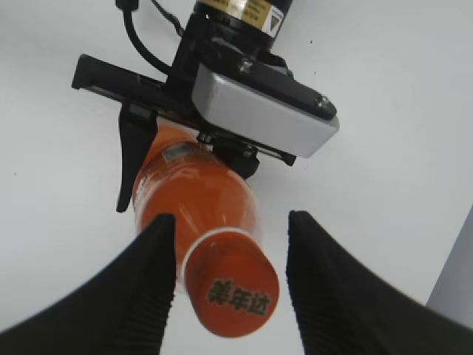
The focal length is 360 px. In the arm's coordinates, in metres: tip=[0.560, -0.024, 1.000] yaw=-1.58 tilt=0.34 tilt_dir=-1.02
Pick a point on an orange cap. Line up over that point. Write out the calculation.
Orange cap: pixel (233, 292)
Where the gripper would land: (234, 240)
Error right in the picture ≈ -0.007 m
Error up in the picture ≈ -0.005 m
Picture right, in the arm's axes = (cos(yaw), sin(yaw)) = (cos(-1.58), sin(-1.58)) = (-0.009, -1.000)
Picture up, in the arm's axes = (-sin(yaw), cos(yaw)) = (1.000, -0.009)
Move = error right × picture right + error up × picture up = -0.007 × (-0.009, -1.000) + (-0.005) × (1.000, -0.009) = (-0.005, 0.007) m
Target = tip + move = (0.560, -0.024) + (-0.005, 0.007) = (0.555, -0.017) m
Length of the move = √((-0.005)² + 0.007²) = 0.009 m
Lined up already (within 0.02 m)? 0.009 < 0.02, so yes
